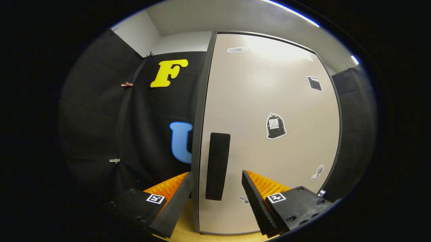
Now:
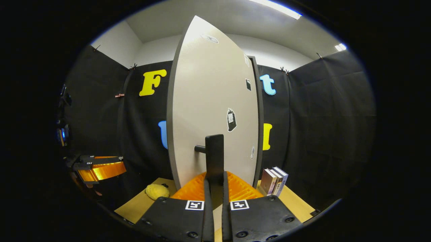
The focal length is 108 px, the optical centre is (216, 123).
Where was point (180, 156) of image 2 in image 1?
moved
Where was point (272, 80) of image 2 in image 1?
hidden
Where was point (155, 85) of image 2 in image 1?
[172, 76]
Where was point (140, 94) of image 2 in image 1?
[151, 85]
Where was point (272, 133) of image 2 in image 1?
hidden
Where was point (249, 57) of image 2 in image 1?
[311, 49]
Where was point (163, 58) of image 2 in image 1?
[184, 49]
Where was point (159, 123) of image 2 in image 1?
[171, 125]
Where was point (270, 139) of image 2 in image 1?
hidden
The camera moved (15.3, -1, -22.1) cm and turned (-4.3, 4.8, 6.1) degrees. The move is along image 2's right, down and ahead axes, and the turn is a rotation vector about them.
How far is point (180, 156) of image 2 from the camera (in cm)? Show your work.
Same point in image 1: it moved, so can't triangulate
Depth ≈ 12.5 cm
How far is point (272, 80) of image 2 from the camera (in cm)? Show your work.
Same point in image 1: hidden, so can't triangulate
Depth ≈ 104.7 cm
